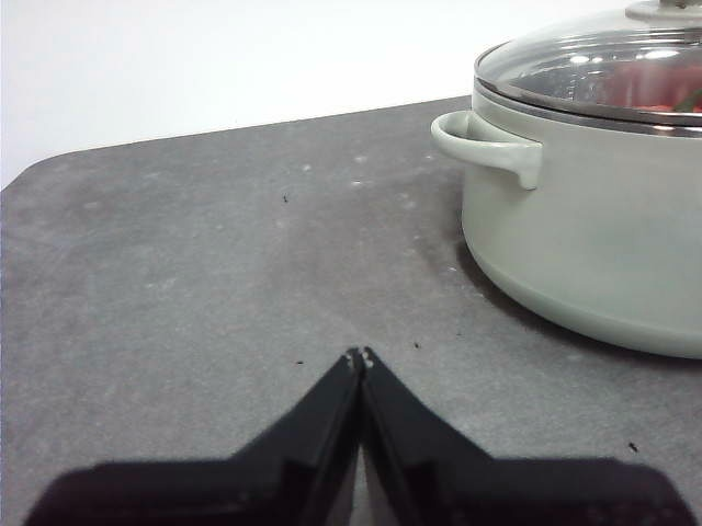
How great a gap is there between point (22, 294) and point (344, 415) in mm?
398

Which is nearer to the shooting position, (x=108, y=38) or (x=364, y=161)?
(x=364, y=161)

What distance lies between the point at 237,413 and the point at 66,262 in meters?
0.258

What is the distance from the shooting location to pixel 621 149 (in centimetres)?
21.6

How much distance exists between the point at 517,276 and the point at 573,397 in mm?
71

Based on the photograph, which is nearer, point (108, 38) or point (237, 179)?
point (237, 179)

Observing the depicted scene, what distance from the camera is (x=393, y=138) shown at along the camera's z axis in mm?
634

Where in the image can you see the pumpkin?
[647,89]

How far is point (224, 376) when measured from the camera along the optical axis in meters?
0.299

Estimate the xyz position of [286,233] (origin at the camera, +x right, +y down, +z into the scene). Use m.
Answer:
(-0.064, -0.026, 0.441)

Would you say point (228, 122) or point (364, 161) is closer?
point (364, 161)

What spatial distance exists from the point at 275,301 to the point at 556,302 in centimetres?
18.7

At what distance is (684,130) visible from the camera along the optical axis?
0.201m

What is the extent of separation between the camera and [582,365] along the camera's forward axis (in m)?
0.279

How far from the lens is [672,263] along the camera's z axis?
0.741 feet

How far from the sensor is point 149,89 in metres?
0.677

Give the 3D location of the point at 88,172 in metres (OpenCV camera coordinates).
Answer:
(-0.338, -0.114, 0.626)

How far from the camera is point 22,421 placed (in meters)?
0.284
